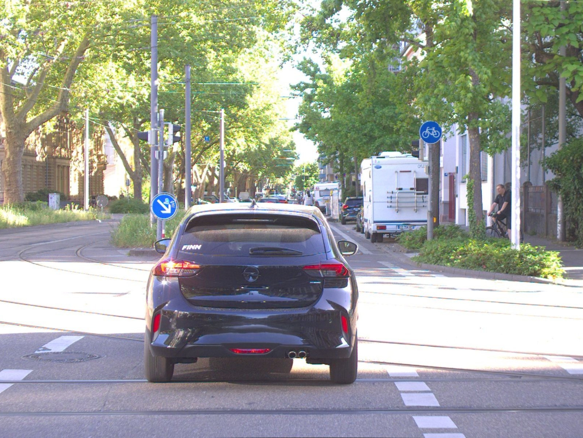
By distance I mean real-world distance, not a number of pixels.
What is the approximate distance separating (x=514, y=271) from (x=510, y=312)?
8239mm

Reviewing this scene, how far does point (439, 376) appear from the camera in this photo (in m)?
10.6

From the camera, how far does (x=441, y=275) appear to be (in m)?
23.9

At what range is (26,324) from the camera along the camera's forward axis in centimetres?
1474

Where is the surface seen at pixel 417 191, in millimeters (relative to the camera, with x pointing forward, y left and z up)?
(40321, -4058, 867)

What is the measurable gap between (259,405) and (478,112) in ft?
65.0

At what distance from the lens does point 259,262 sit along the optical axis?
29.9ft

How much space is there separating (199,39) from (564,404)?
2037 inches

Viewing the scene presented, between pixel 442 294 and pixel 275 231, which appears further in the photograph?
pixel 442 294

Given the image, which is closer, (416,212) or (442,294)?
(442,294)

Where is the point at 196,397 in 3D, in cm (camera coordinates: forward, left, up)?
(937, 71, -133)

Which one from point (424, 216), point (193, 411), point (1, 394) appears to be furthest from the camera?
point (424, 216)

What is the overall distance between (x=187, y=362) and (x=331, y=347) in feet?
3.43

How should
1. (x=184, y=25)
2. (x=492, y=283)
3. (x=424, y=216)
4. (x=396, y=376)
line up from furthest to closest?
(x=184, y=25), (x=424, y=216), (x=492, y=283), (x=396, y=376)

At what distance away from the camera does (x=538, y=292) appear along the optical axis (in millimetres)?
19894

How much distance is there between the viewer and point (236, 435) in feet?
26.1

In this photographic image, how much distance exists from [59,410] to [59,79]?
63.0m

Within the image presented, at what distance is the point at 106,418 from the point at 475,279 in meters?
14.8

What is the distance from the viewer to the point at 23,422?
848cm

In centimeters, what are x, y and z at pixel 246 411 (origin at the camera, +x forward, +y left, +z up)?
(888, 32, -136)

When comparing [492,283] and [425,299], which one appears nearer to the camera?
[425,299]

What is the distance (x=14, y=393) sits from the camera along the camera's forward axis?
9.66 metres

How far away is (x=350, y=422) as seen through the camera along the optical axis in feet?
28.2
